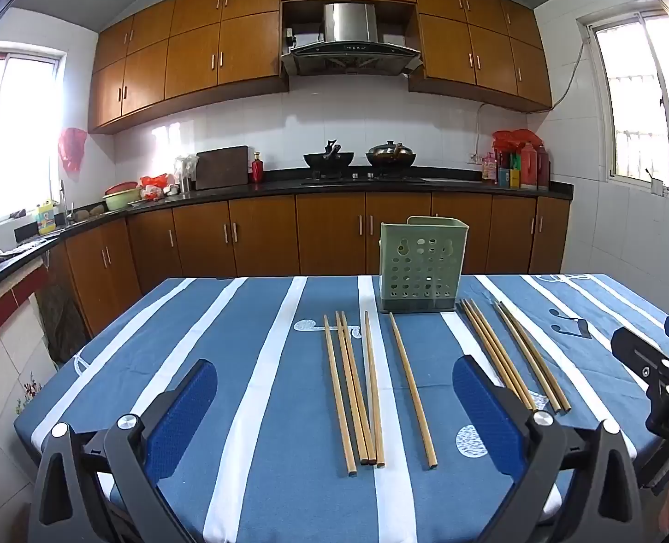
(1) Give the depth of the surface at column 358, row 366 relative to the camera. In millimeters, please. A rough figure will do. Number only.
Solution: 322
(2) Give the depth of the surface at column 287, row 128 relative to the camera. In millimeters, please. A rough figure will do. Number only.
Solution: 1849
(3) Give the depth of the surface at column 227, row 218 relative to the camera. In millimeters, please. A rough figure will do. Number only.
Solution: 1493
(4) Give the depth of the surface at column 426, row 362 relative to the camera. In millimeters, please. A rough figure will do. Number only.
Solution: 320
